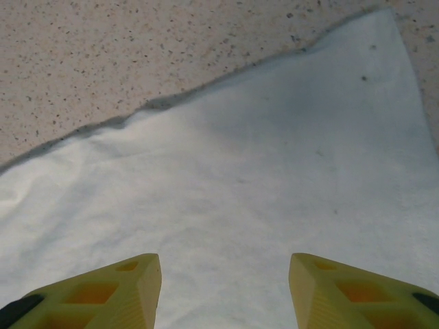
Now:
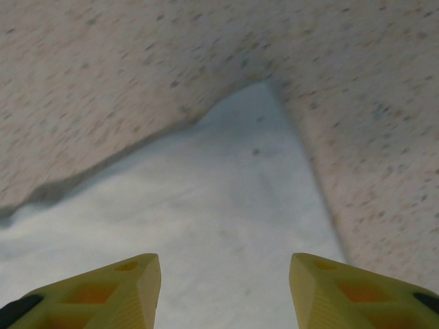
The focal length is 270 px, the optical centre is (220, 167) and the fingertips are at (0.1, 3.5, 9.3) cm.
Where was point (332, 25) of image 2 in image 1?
out of view
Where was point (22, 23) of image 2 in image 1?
out of view
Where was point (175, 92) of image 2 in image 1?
[288, 23]
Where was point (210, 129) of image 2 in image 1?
[318, 56]
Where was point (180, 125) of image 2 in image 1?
[289, 52]
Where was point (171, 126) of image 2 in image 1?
[281, 52]
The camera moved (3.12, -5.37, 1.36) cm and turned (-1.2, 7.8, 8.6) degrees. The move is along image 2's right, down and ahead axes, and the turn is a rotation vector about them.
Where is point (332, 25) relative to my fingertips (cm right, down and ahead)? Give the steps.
Match in image 1: out of view, so can't triangulate
Depth ≈ 13.6 cm
Right of the camera = (x - centre x) * depth / focal length = (332 - 220) * 13.6 / 270 = 5.6 cm
Down from the camera = (y - centre y) * depth / focal length = (25 - 167) * 13.6 / 270 = -7.2 cm
Offset = (right, down, depth) - fingertips = (5.6, -7.2, 13.6) - (0.1, 3.5, 9.3) = (5.5, -10.7, 4.3) cm
Between the fingers? no
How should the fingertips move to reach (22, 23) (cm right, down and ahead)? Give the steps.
Match in image 1: out of view, so can't triangulate
Depth ≈ 16.9 cm
Right of the camera ≈ -12.6 cm
Down from the camera ≈ -9.1 cm
Offset = (right, down, depth) - fingertips = (-12.6, -9.1, 16.9) - (0.1, 3.5, 9.3) = (-12.7, -12.6, 7.6) cm
Between the fingers? no
